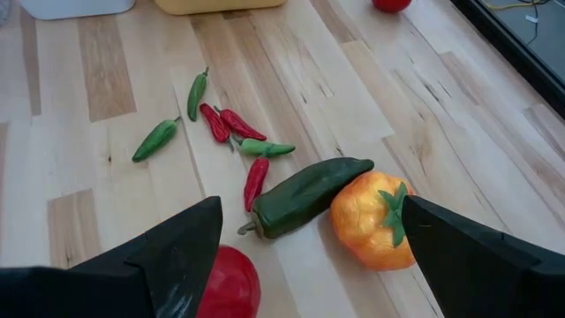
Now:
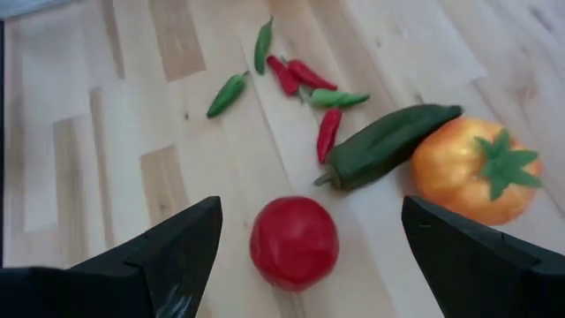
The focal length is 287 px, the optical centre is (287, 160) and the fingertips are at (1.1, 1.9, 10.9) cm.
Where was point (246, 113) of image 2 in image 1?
[175, 158]
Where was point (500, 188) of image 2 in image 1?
[400, 236]
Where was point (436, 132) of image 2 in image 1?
[350, 183]
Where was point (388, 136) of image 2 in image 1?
[311, 185]
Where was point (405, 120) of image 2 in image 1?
[325, 171]
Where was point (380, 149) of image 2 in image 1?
[303, 198]
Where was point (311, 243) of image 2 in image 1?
[230, 294]
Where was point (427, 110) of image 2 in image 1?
[344, 163]
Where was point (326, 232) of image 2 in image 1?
[247, 282]
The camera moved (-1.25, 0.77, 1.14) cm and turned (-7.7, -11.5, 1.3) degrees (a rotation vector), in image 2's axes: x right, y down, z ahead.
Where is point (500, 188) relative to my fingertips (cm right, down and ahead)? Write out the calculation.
Match in image 1: (400, 236)
Lens distortion: small
Without the rotation = (400, 236) rotated by (7.7, 11.5, -1.3) degrees = (470, 198)
Shift in x = 470 - 500 = -30 px
Pixels from centre = 470 - 287 = 183 px
Depth = (focal length × move right - pixels from centre × move ahead) / shift = (287 × (-1.25) - 183 × 1.14) / (-30) = (-358.75 - 208.62) / (-30) = -567.37 / (-30) = 18.9 cm
Right of the camera ≈ 14.2 cm
Down from the camera ≈ 1.9 cm
Offset = (right, down, depth) - fingertips = (14.2, 1.9, 18.9) - (1.1, 1.9, 10.9) = (13.1, 0.0, 8.0) cm
If I closed now, would that point be between the fingertips? no
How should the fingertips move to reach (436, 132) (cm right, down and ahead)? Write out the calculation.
Match in image 1: (350, 183)
Lens distortion: small
Without the rotation = (350, 183) rotated by (7.7, 11.5, -1.3) degrees = (414, 142)
Shift in x = 414 - 436 = -22 px
Pixels from centre = 414 - 287 = 127 px
Depth = (focal length × move right - pixels from centre × move ahead) / shift = (287 × (-1.25) - 127 × 1.14) / (-22) = (-358.75 - 144.78) / (-22) = -503.53 / (-22) = 22.9 cm
Right of the camera = (x - centre x) × depth / focal length = (436 - 287) × 22.9 / 287 = 11.9 cm
Down from the camera = (y - centre y) × depth / focal length = (132 - 160) × 22.9 / 287 = -2.2 cm
Offset = (right, down, depth) - fingertips = (11.9, -2.2, 22.9) - (1.1, 1.9, 10.9) = (10.8, -4.1, 12.0) cm
If I closed now, would that point be between the fingertips? no
